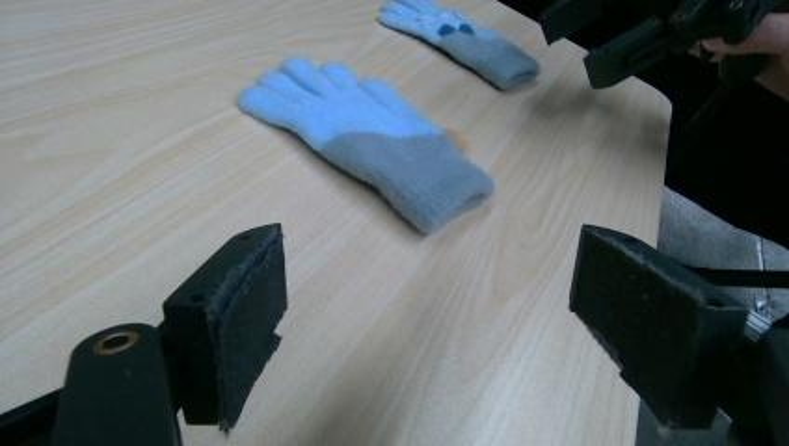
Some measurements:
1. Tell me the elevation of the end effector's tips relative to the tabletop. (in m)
approx. 0.051 meters
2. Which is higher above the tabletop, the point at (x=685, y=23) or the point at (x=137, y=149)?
the point at (x=685, y=23)
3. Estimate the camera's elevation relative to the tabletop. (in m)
approx. 0.136 meters
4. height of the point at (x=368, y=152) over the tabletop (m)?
approx. 0.016 meters
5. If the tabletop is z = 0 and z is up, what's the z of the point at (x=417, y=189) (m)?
approx. 0.018 meters
